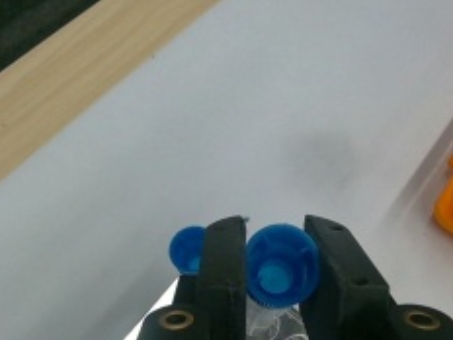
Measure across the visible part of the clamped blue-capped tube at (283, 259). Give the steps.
True size ≈ 1.8 cm
Edges: (283, 225), (283, 307)
Apparent size = 307 − 225 = 82 px
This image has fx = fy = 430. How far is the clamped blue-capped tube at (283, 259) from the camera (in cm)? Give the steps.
Depth = focal length × true size ÷ apparent size = 430 × 1.8 ÷ 82 = 9.4 cm
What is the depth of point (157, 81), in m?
0.326
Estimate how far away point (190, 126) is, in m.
0.311
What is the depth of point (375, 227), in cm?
28.6
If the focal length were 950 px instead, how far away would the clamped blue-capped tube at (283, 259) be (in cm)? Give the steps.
Depth = focal length × true size ÷ apparent size = 950 × 1.8 ÷ 82 = 20.9 cm
